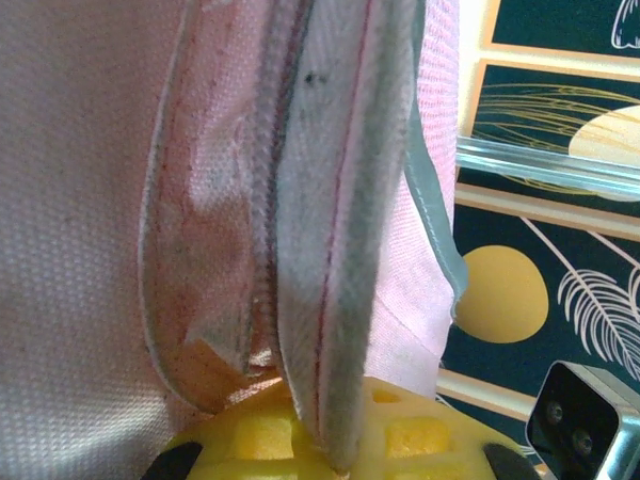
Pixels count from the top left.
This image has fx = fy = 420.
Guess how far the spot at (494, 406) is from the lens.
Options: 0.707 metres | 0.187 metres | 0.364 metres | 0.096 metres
0.707 metres
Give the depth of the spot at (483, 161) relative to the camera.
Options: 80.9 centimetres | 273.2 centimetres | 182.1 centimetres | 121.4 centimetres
80.9 centimetres
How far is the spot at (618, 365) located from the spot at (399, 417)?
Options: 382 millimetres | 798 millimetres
798 millimetres
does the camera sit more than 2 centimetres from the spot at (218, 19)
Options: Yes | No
Yes
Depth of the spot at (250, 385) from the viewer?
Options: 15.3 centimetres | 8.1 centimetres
8.1 centimetres
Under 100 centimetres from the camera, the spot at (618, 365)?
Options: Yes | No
Yes
